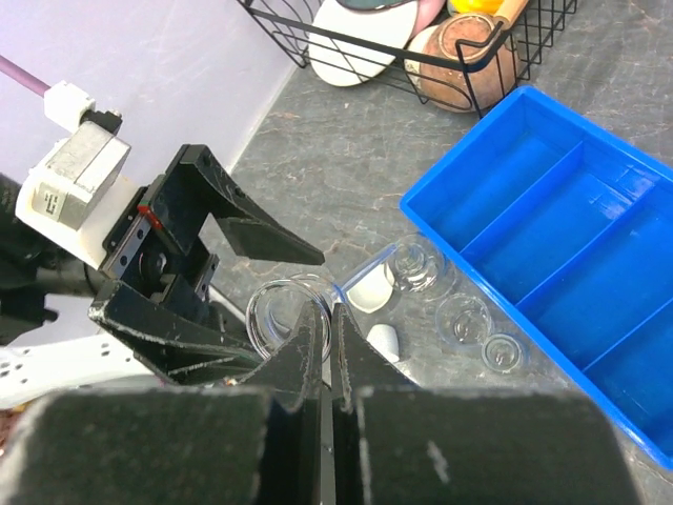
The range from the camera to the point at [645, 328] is 16.2 inches.
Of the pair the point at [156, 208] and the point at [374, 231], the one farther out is the point at [374, 231].
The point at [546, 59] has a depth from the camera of 21.5 inches.
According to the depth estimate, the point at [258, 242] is 12.3 inches from the camera.
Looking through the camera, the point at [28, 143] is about 22.2 inches away.
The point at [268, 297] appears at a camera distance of 5.8 inches.
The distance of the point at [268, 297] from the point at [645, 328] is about 17.0 inches.
